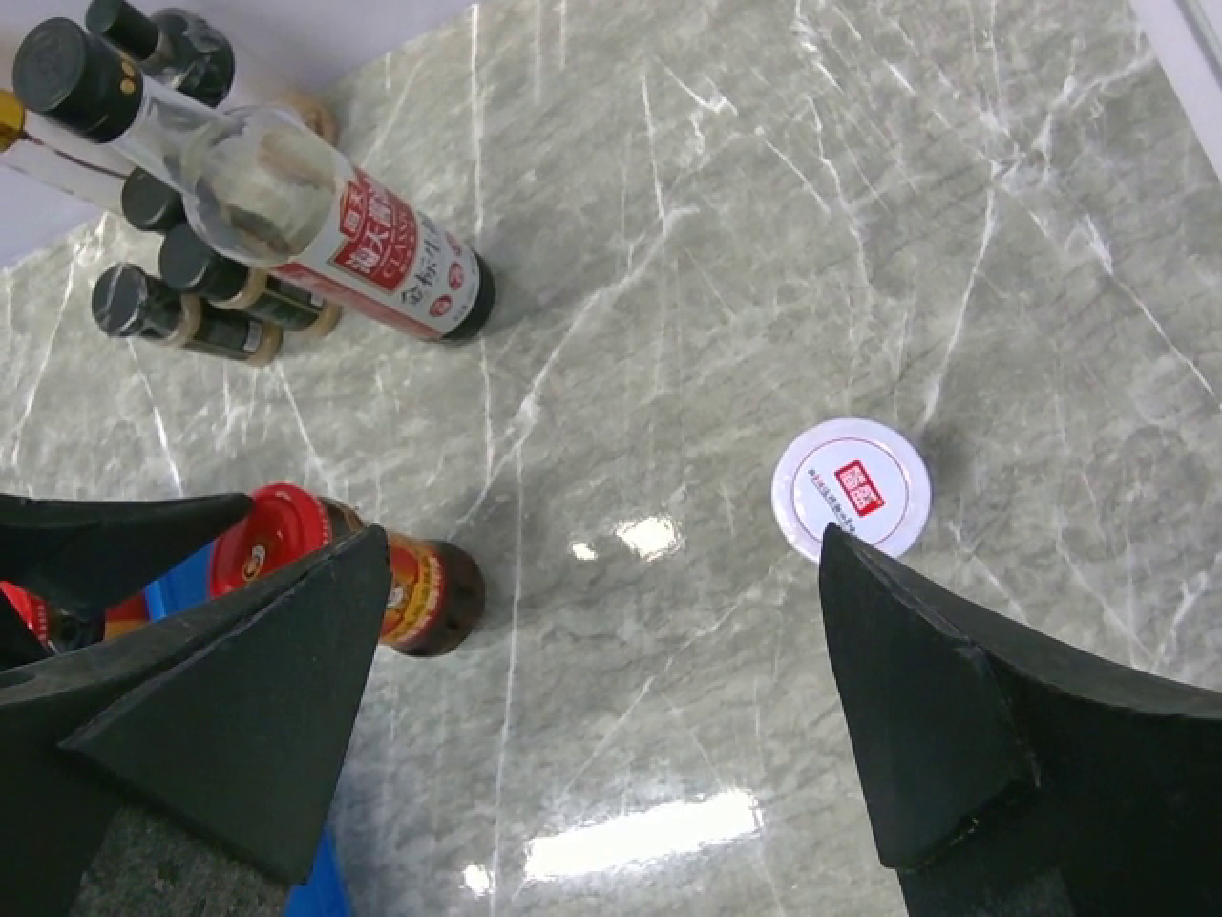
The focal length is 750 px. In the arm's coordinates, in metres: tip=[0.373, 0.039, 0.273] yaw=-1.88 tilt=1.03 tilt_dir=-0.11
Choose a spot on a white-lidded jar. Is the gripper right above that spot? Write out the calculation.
White-lidded jar: pixel (850, 472)
Spot straight below the gripper: (775, 549)
Offset right in the picture ~ 0.043 m
Offset up in the picture ~ 0.030 m
Picture right, in the arm's axes = (cos(yaw), sin(yaw)) = (cos(-1.88), sin(-1.88)) = (-0.304, -0.953)
Picture up, in the arm's axes = (-sin(yaw), cos(yaw)) = (0.953, -0.304)
Move = offset right * picture right + offset up * picture up = 0.043 * (-0.304, -0.953) + 0.030 * (0.953, -0.304) = (0.016, -0.050) m
Goal = tip + move = (0.373, 0.039) + (0.016, -0.050) = (0.389, -0.011) m
Length of the move = sqrt(0.016**2 + (-0.050)**2) = 0.052 m
Lined up (within 0.02 m)? 0.052 >= 0.02, so no
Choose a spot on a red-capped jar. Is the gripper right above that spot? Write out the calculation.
Red-capped jar: pixel (434, 602)
Spot straight below the gripper: (775, 549)
Offset right in the picture ~ -0.168 m
Offset up in the picture ~ -0.030 m
Picture right, in the arm's axes = (cos(yaw), sin(yaw)) = (cos(-1.88), sin(-1.88)) = (-0.304, -0.953)
Picture up, in the arm's axes = (-sin(yaw), cos(yaw)) = (0.953, -0.304)
Move = offset right * picture right + offset up * picture up = -0.168 * (-0.304, -0.953) + (-0.030) * (0.953, -0.304) = (0.022, 0.169) m
Goal = tip + move = (0.373, 0.039) + (0.022, 0.169) = (0.395, 0.208) m
Length of the move = sqrt(0.022**2 + 0.169**2) = 0.170 m
Lined up (within 0.02 m)? 0.170 >= 0.02, so no
